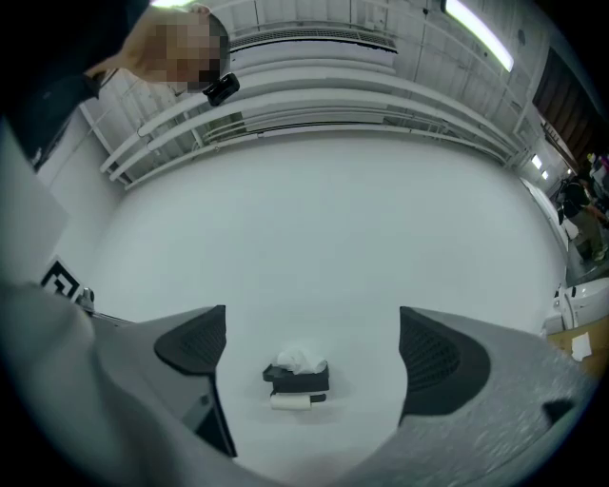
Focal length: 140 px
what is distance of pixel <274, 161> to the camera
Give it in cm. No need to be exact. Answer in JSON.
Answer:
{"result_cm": 92}
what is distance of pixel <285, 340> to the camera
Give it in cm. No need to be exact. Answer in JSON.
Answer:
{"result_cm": 39}
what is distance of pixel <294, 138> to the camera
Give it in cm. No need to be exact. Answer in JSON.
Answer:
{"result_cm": 109}
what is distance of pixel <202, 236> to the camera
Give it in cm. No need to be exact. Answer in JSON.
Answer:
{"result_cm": 64}
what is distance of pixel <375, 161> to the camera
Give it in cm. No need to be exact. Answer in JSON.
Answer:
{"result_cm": 85}
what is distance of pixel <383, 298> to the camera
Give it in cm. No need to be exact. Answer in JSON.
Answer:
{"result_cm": 44}
